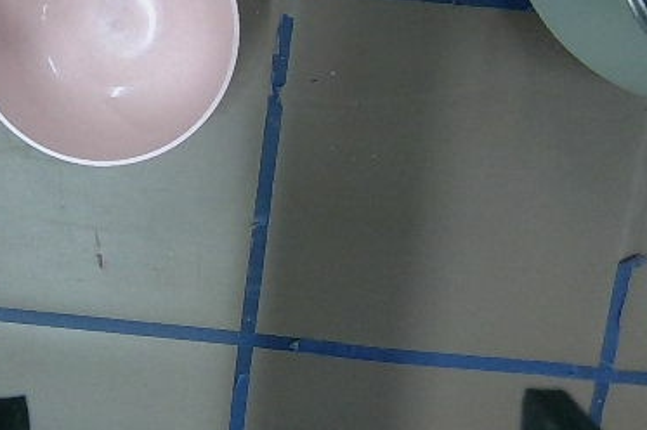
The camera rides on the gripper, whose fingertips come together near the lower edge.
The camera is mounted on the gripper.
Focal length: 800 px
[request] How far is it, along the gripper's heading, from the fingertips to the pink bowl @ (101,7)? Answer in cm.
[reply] 34.3 centimeters
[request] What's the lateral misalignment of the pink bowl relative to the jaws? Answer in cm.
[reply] left by 7.8 centimeters
